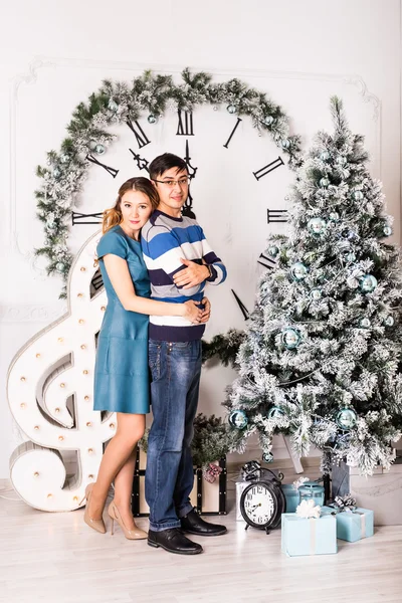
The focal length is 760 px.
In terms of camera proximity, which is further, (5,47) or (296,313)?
(5,47)

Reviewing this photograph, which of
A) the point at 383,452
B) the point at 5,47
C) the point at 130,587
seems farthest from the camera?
the point at 5,47

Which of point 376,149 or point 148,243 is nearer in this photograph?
point 148,243

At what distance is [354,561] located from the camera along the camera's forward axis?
2.61 metres

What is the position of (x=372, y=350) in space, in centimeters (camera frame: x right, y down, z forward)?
(66, 19, 293)

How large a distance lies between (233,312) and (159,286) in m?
1.09

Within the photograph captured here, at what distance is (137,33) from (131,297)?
1544 mm

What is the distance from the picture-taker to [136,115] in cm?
361

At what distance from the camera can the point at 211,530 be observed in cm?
289

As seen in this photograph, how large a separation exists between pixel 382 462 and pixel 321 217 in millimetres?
966

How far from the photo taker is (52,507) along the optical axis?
10.5 ft

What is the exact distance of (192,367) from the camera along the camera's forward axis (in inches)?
109

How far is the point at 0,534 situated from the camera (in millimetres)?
2893

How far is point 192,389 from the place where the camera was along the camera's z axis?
284 cm

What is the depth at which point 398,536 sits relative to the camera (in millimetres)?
2877

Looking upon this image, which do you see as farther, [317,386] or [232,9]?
[232,9]

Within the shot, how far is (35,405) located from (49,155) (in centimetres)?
115

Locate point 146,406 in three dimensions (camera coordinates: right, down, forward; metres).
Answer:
(-0.20, 0.39, 2.82)

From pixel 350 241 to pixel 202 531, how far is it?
125 cm

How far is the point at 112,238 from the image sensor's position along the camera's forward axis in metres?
2.80

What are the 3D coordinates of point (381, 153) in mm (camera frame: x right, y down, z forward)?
(946, -777, 3965)

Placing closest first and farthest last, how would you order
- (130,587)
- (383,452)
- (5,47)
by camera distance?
(130,587) < (383,452) < (5,47)

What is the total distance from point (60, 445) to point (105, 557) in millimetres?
705
